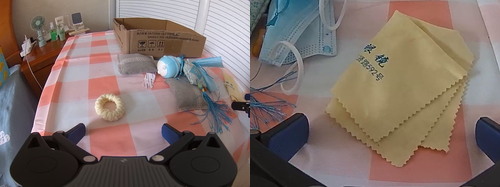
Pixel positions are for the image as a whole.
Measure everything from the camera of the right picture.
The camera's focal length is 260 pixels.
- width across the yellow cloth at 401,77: 7.7 centimeters.
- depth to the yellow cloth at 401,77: 16.3 centimeters.
